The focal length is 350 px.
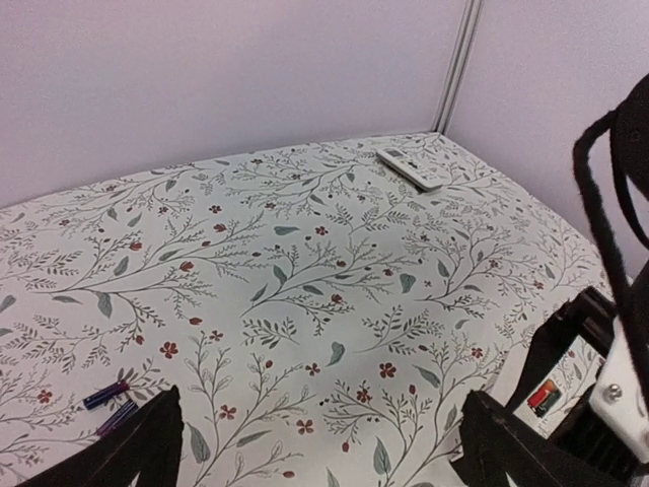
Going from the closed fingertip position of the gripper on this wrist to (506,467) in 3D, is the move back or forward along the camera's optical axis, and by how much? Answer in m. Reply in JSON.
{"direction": "back", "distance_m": 0.029}

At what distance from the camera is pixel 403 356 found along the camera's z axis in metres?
0.311

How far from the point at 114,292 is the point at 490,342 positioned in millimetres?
401

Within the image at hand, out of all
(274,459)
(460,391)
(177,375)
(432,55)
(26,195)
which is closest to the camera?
(274,459)

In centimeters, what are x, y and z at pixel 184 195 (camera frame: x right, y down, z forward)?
(-19.2, -6.1, 45.5)

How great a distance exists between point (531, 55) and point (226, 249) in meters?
0.731

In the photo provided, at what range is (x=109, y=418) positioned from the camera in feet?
0.709

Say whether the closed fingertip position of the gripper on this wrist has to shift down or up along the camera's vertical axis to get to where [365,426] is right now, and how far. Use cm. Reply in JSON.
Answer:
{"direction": "down", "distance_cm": 10.1}

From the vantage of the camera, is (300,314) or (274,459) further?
(300,314)

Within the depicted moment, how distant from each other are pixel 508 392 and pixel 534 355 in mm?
168

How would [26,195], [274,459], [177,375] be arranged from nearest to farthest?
1. [274,459]
2. [177,375]
3. [26,195]

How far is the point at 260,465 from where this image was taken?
0.217 meters

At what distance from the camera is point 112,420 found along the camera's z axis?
0.208 metres

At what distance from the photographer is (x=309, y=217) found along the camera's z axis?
1.495 feet

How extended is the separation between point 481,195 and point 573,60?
370 millimetres

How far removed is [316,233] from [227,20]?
1.119 ft

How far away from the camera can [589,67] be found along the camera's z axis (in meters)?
0.490

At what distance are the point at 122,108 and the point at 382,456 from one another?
526mm

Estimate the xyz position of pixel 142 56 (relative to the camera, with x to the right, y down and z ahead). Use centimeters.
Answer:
(-24.9, -25.3, 39.2)

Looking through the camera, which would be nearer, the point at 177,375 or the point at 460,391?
the point at 177,375

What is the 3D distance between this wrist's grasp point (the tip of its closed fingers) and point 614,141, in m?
0.144

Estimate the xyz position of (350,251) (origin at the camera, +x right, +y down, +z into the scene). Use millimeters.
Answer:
(35, 15, 416)

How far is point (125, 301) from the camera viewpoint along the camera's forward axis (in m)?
0.306

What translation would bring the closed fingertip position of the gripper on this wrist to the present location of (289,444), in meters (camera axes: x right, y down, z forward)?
(-0.025, 0.106, 0.139)

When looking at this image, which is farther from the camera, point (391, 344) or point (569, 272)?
point (569, 272)

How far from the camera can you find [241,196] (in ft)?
1.544

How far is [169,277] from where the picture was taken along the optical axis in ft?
1.117
